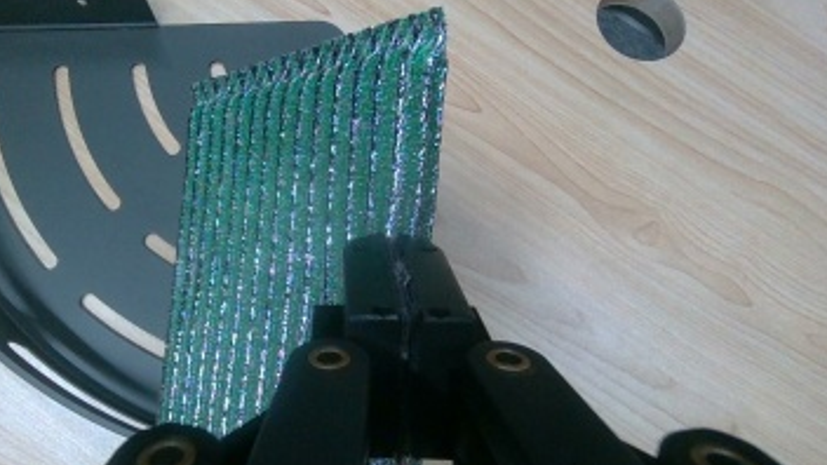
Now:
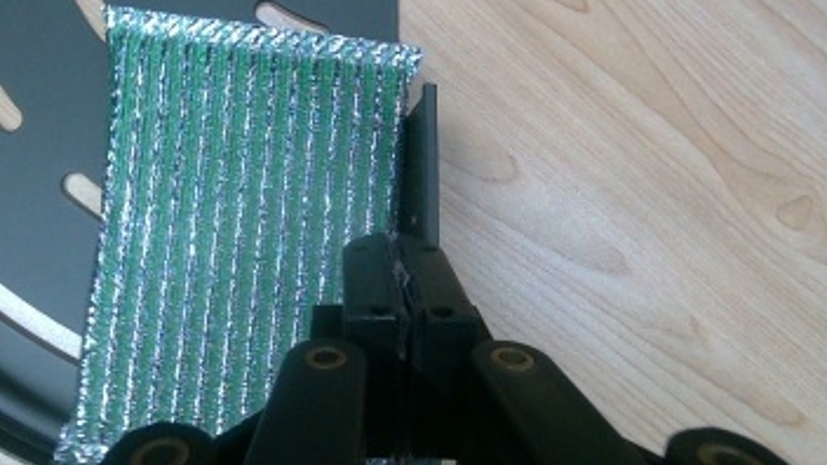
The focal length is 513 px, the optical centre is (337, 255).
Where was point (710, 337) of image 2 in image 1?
[593, 324]
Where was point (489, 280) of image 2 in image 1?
hidden
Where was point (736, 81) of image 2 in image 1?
[591, 147]
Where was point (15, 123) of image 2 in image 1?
[116, 206]
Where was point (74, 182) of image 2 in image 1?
[150, 239]
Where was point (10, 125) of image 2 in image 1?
[113, 208]
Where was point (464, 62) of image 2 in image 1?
hidden
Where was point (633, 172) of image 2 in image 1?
[522, 212]
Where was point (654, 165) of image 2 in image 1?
[537, 207]
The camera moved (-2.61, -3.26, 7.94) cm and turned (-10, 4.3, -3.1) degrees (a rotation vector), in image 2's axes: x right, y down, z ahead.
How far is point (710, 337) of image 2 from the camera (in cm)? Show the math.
Match in image 1: (593, 324)
Lens distortion: small
Corrected for the turn = (593, 324) rotated by (10, -4.3, 3.1) degrees = (543, 245)
Shift in x = 543 - 710 = -167 px
Pixels from centre = 543 - 337 = 206 px
Depth = (focal length · move right - pixels from centre · move ahead) / shift = (513 · (-2.61) - 206 · 7.94) / (-167) = (-1338.93 - 1635.64) / (-167) = -2974.57 / (-167) = 17.8 cm
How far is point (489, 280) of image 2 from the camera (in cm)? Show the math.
Match in image 1: hidden, so can't triangulate
Estimated depth ≈ 16.8 cm
